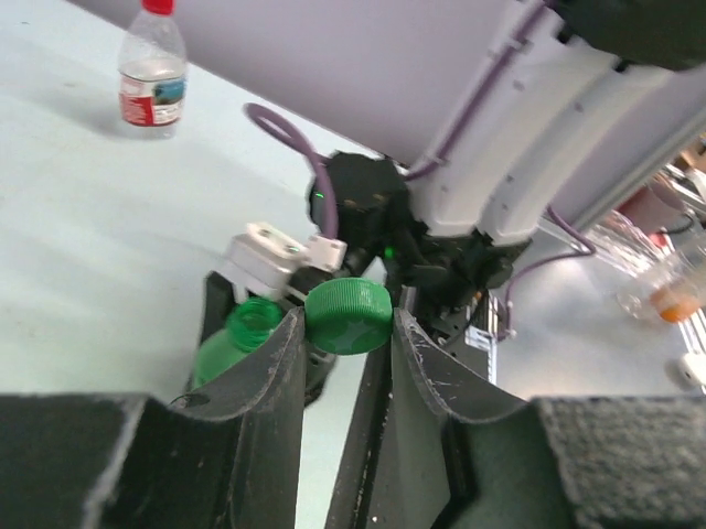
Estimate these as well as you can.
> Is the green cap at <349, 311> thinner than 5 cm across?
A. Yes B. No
A
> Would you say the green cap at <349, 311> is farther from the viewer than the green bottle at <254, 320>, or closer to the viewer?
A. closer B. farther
A
